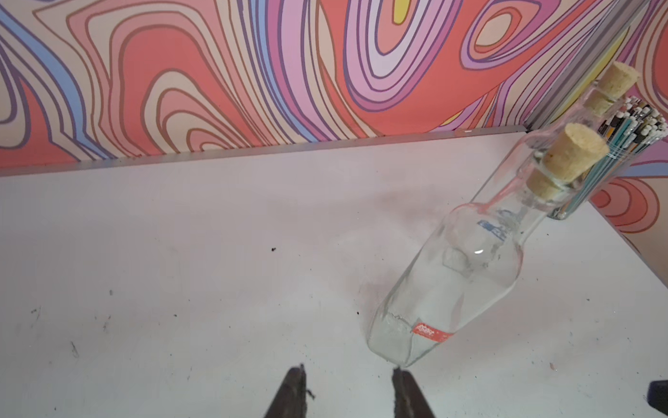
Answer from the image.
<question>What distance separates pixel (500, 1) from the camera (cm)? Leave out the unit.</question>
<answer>48.5</answer>
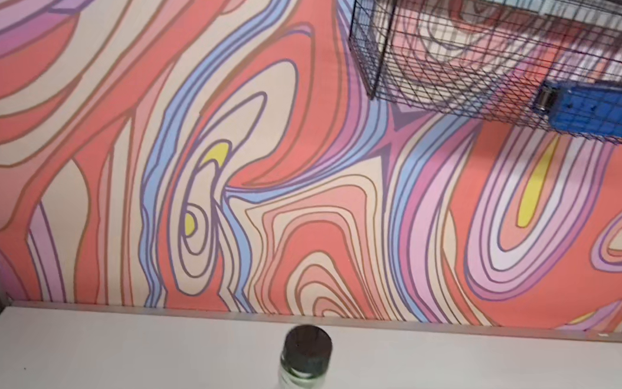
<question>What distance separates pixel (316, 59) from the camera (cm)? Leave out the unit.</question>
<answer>46.4</answer>
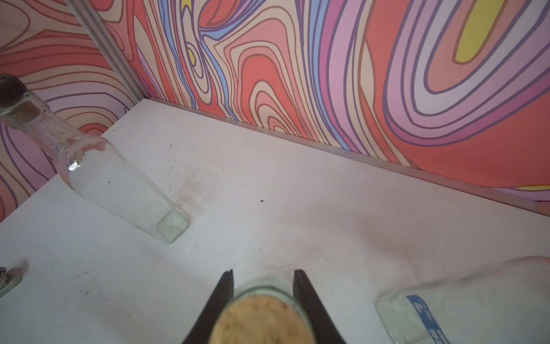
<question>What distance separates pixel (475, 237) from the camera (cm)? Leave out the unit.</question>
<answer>29.8</answer>
